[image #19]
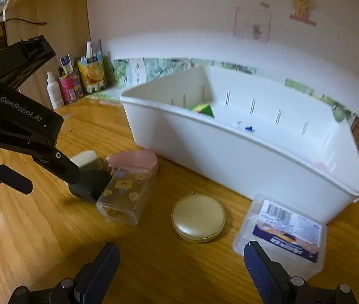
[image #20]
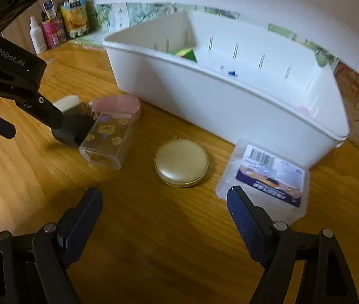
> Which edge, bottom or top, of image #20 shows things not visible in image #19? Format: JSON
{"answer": "bottom"}
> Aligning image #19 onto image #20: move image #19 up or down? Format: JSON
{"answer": "up"}
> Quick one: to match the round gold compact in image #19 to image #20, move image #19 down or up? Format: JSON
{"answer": "up"}
